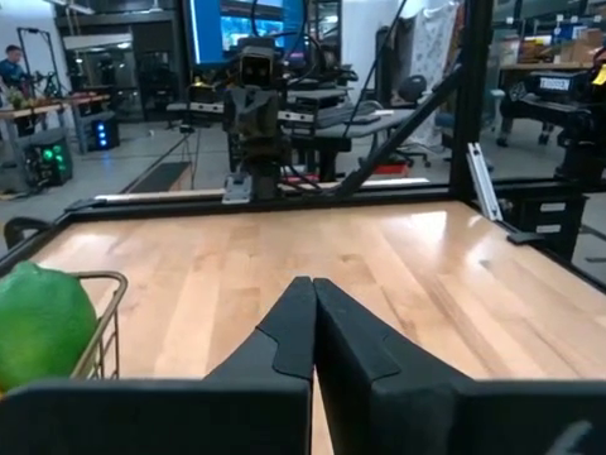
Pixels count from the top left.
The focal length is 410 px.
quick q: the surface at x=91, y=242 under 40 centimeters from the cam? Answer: No.
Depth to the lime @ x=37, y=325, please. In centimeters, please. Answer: Approximately 17.2 centimeters.
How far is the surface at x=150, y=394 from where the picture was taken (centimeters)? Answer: Roughly 3.4 centimeters from the viewpoint.
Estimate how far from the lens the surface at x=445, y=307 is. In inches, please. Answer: That's 17.3 inches.
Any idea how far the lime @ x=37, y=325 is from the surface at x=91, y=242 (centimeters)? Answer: It's about 51.2 centimeters.
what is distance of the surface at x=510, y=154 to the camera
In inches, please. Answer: The camera is 195.1 inches from the surface at x=510, y=154.
